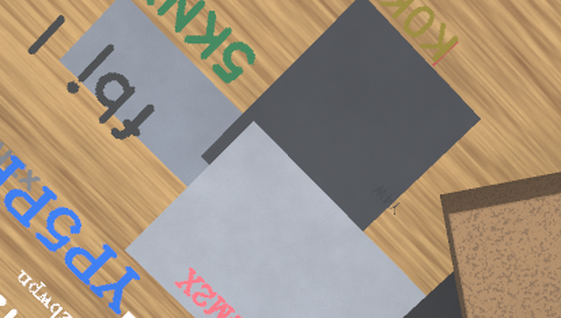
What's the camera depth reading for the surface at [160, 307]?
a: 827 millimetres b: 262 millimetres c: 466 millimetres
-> c
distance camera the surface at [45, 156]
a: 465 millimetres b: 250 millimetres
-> a
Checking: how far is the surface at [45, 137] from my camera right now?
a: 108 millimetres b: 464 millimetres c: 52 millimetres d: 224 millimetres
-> b
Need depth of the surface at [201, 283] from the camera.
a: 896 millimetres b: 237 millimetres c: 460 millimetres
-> c
